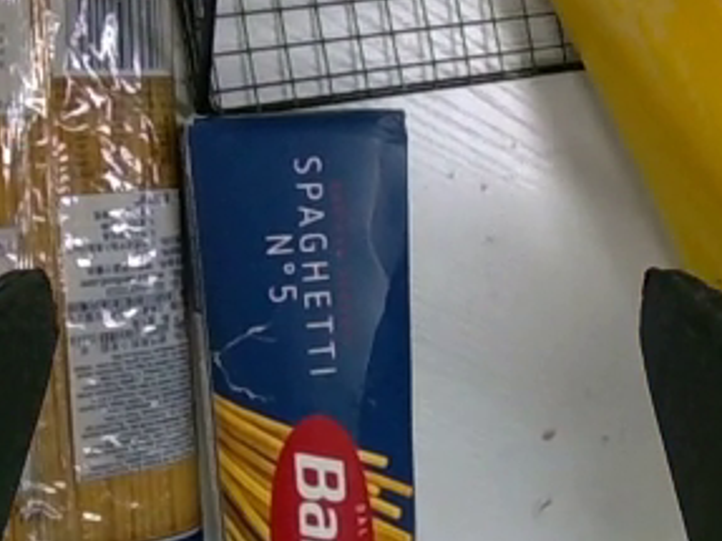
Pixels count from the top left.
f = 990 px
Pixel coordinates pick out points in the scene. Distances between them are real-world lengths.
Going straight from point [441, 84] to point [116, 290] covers 5.4 in.
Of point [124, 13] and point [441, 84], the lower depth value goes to point [124, 13].
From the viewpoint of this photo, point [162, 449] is 12.6 in away.
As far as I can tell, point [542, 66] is 14.4 in from the camera.
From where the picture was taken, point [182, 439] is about 12.8 in away.
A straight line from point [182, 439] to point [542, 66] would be 7.3 in long.
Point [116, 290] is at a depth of 12.2 in.
